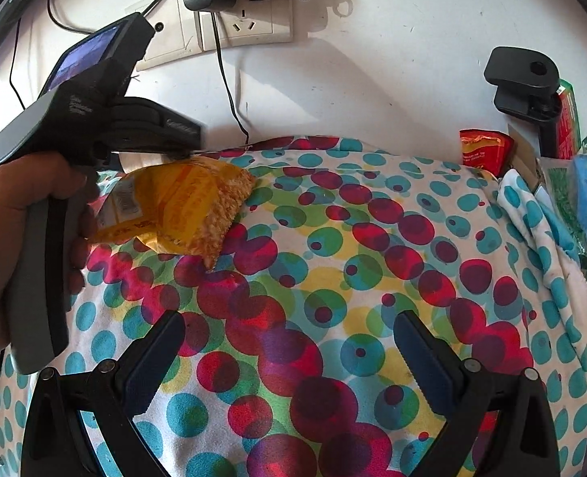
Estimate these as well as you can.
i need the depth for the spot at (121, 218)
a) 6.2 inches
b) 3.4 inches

a

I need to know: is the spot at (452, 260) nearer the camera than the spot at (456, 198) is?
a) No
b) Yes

b

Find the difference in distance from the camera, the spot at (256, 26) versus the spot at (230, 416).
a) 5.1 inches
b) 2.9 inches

b

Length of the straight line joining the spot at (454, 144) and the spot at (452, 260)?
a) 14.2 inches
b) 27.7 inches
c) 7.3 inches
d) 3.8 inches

c

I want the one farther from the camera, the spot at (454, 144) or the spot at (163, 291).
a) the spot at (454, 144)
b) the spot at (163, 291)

a

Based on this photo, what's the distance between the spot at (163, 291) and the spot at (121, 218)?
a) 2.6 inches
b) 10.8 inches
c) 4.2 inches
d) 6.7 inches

a

